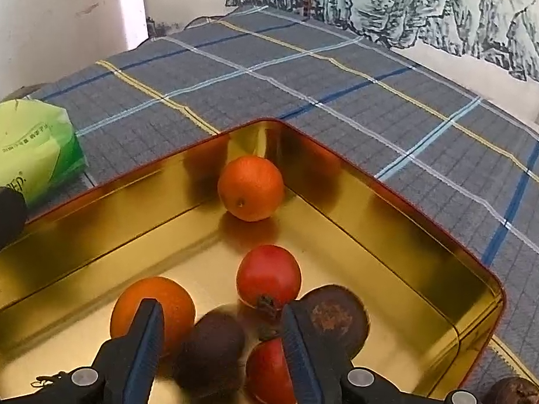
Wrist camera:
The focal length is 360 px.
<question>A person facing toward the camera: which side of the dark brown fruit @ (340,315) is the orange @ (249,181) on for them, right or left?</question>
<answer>right</answer>
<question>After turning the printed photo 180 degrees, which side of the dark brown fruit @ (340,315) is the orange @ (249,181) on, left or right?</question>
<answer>right</answer>
